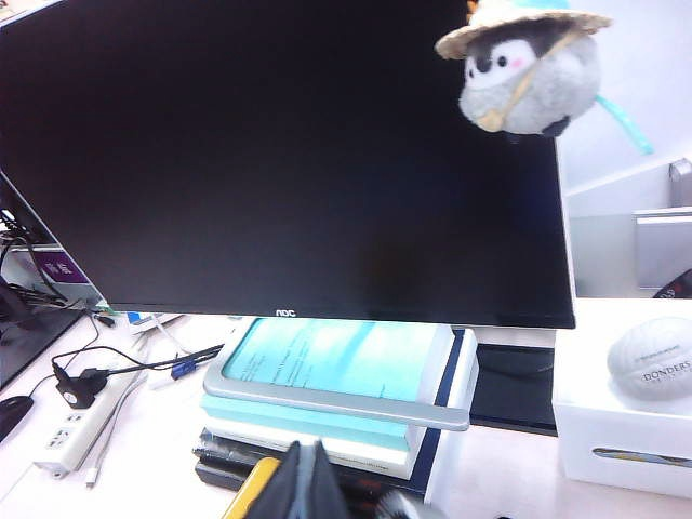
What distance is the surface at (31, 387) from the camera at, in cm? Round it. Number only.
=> 87
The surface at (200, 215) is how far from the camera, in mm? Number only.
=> 435
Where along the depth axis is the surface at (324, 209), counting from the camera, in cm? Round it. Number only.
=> 38
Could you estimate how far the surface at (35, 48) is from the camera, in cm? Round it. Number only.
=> 37
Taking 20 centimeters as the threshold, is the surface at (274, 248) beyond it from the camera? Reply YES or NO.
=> YES
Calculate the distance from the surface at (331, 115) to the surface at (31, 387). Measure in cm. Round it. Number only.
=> 85
